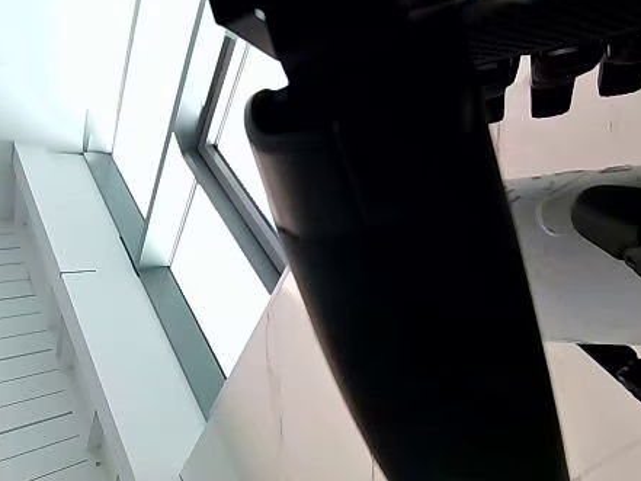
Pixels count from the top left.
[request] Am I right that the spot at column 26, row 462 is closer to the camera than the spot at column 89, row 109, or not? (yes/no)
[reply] Yes
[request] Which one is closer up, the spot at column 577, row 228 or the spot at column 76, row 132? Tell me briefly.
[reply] The spot at column 577, row 228 is closer.
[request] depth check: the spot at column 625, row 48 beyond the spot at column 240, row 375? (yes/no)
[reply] No
